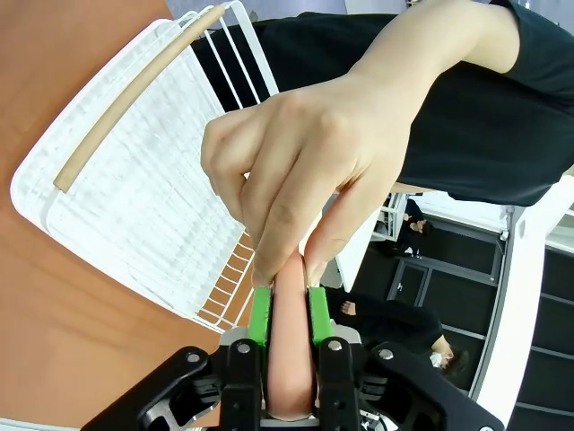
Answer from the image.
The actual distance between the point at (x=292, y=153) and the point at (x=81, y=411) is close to 506mm.
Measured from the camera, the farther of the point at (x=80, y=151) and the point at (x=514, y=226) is the point at (x=514, y=226).
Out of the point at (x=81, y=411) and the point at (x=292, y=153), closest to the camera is the point at (x=292, y=153).
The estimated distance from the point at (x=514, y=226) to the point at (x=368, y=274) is 2566mm.
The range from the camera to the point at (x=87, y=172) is 341mm.
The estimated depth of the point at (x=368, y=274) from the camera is 5134mm.
